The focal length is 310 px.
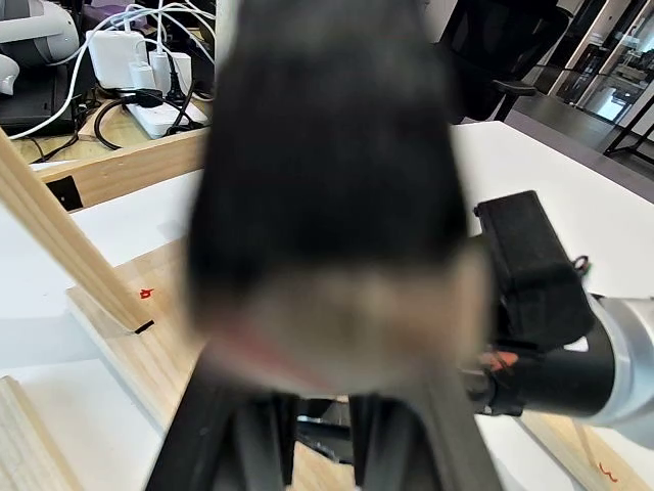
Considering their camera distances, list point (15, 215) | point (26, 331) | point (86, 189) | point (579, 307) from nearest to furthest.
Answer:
point (579, 307)
point (15, 215)
point (86, 189)
point (26, 331)

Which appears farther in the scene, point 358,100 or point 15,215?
point 15,215

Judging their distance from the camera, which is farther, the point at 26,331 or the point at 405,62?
the point at 26,331

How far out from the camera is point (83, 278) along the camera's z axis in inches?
6.87

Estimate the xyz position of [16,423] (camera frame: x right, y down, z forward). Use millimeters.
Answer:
(-192, 105, 188)

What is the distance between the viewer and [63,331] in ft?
0.770

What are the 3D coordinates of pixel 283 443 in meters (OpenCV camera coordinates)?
(-0.009, 0.040, 0.066)

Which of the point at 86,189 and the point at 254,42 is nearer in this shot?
the point at 254,42

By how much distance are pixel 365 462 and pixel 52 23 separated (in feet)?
2.301

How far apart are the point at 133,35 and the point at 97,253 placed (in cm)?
46.7

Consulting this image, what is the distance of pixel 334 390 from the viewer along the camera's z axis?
62 millimetres

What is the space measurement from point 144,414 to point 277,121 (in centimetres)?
23.2

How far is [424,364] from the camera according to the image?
0.058m

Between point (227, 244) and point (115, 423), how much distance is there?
0.218 metres

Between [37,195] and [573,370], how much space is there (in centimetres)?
25.5

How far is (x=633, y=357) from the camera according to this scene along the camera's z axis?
0.134m

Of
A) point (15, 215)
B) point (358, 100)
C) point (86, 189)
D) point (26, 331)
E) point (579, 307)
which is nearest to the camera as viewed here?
point (358, 100)

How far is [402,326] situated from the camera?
0.055 metres

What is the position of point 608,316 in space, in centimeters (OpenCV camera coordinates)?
(13.0, 2.8, 14.3)

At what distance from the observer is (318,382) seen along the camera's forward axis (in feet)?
0.197

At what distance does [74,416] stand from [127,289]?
88 millimetres

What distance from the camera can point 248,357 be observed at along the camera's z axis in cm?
5.9

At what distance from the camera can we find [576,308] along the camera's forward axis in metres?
0.115
